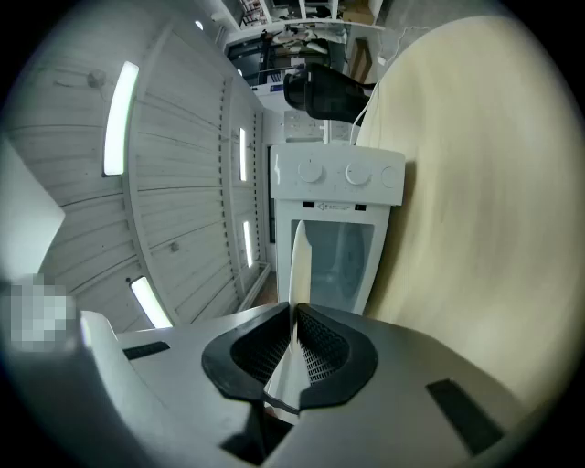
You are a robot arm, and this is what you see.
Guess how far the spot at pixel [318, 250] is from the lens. 53.0 cm
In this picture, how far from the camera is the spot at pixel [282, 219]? 27.4 cm
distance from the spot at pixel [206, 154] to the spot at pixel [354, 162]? 261.6 cm
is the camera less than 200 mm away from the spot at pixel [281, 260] Nope
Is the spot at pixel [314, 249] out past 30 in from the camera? Nope
